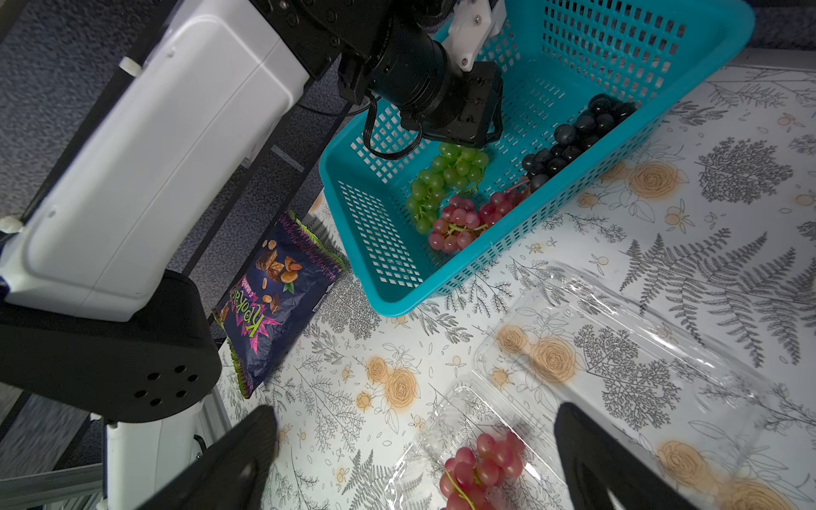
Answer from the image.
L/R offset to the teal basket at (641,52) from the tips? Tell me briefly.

Estimate: 21.8 centimeters to the right.

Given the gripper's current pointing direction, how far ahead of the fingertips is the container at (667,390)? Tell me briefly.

Approx. 10.2 centimeters.

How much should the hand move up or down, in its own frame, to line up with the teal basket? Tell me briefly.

13.0 centimeters up relative to the gripper axis.

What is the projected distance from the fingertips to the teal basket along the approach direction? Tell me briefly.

It's 26.6 centimeters.

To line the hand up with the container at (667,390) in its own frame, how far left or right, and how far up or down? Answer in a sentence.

The gripper should go 20.7 centimeters to the right and 10.6 centimeters down.

